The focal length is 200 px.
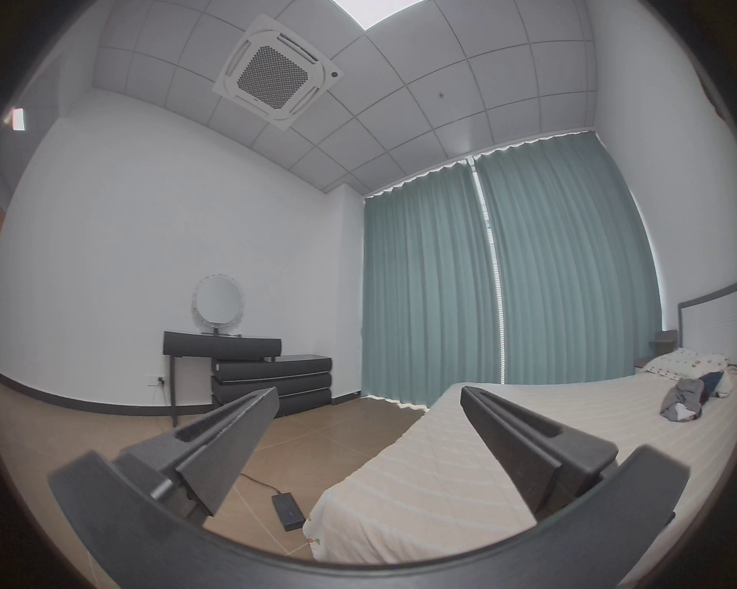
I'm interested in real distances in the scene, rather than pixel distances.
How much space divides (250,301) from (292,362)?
0.760m

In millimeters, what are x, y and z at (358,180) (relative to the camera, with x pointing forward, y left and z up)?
(2615, 124, 1640)

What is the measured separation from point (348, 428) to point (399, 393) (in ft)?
2.698

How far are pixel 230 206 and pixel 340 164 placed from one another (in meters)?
1.433

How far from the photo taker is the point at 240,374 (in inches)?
55.32

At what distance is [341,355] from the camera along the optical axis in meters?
2.280

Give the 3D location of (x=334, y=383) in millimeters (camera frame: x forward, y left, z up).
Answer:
(2133, 372, -1011)

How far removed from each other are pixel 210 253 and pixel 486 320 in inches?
107.14

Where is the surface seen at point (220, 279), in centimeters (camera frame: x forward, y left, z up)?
(161.6, 137.5, 13.9)

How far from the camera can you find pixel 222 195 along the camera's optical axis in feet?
5.534

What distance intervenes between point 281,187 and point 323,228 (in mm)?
796

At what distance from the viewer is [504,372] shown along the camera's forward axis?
1532 millimetres

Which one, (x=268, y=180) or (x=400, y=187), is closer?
(x=268, y=180)

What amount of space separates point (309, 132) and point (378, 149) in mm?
820

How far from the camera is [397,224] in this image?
2560mm

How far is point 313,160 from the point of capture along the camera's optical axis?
2.212 meters

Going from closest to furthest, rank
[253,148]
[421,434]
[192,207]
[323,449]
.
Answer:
[421,434] → [323,449] → [192,207] → [253,148]

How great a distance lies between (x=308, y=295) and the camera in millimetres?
2473

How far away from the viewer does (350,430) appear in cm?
146.3

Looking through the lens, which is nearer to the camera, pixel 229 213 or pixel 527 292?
pixel 527 292

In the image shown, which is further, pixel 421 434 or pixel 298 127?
pixel 298 127

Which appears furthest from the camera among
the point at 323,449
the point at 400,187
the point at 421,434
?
the point at 400,187

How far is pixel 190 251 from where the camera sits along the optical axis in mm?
1444
